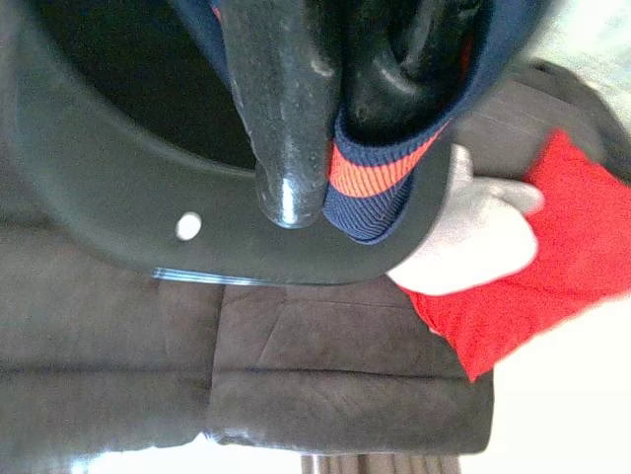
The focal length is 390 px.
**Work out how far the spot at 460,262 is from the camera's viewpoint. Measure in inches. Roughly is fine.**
Roughly 26 inches.

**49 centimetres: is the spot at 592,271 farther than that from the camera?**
Yes.

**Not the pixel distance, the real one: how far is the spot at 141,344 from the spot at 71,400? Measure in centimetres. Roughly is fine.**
Roughly 16 centimetres.

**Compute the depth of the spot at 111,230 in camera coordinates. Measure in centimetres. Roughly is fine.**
Roughly 30 centimetres.

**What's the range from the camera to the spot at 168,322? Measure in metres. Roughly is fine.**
Roughly 0.82 metres.

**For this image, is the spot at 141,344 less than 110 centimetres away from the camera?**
Yes.

